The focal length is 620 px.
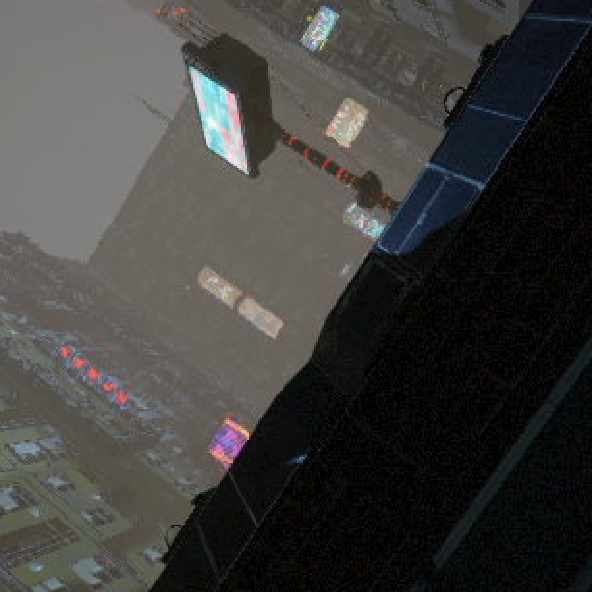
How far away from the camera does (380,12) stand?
29.8 meters

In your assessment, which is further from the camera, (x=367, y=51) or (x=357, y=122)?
(x=357, y=122)

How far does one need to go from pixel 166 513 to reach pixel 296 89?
3724 cm

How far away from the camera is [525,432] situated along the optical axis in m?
4.49

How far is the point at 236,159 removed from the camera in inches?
765

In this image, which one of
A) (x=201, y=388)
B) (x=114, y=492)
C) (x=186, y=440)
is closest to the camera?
(x=114, y=492)

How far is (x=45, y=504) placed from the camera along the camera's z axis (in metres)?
34.3

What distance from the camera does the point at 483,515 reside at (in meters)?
4.49

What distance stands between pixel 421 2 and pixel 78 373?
33.9 metres

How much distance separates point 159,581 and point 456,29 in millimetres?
24685

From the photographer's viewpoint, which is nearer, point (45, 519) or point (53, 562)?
point (53, 562)

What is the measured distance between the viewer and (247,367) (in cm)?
7094

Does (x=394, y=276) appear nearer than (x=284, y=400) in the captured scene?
Yes

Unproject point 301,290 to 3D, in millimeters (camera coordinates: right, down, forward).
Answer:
(969, -370, 67929)

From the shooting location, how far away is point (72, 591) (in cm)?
2952

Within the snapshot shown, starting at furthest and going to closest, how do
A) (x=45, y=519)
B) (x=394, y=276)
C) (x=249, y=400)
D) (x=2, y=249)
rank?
(x=249, y=400)
(x=2, y=249)
(x=45, y=519)
(x=394, y=276)

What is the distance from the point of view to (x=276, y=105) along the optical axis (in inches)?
2859

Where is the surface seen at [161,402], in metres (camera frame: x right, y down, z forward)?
(-11.04, 9.19, 53.84)

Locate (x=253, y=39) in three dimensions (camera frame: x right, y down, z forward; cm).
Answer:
(-334, -2275, 5879)

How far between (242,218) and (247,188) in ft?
11.5

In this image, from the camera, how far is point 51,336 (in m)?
54.6

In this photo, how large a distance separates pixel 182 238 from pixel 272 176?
548 inches

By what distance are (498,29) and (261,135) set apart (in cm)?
1270
